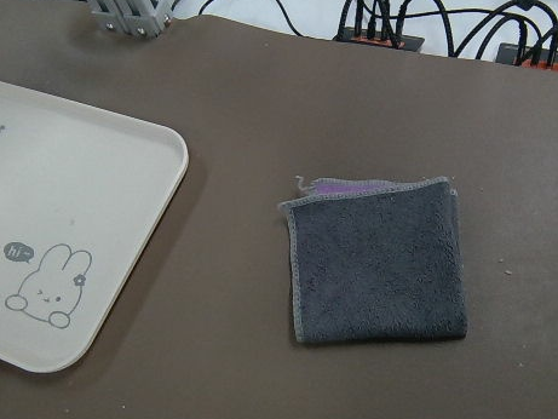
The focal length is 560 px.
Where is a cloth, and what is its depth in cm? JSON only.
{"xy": [374, 250], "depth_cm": 41.6}
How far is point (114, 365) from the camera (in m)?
0.410
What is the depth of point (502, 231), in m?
0.421
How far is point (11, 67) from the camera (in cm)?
54.0
